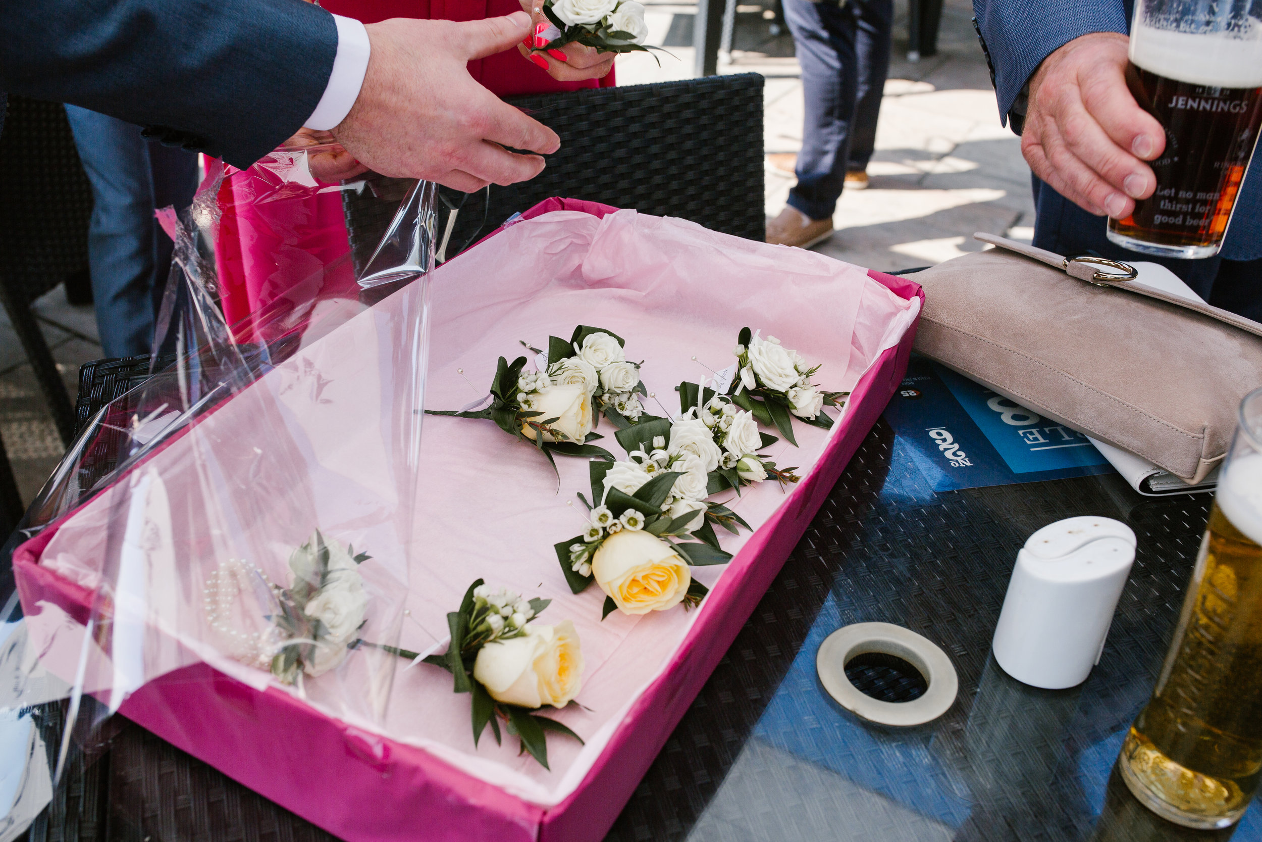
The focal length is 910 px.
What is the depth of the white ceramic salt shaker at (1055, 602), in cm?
71.8
